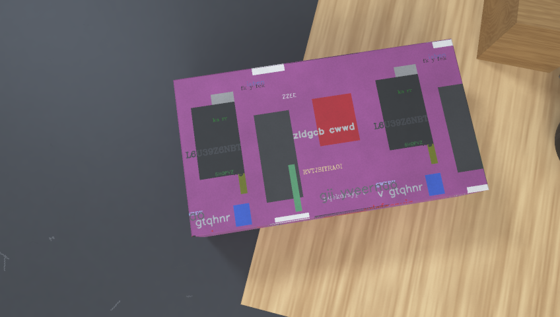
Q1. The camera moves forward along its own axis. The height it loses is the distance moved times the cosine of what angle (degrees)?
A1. 10 deg

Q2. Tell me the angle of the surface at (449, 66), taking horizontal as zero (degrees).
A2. 0 deg

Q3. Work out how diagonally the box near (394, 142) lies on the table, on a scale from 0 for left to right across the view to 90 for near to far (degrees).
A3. 9 deg

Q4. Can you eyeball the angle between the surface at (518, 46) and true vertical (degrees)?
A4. 0 deg

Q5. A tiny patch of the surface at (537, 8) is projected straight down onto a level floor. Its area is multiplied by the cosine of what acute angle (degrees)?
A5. 0 deg

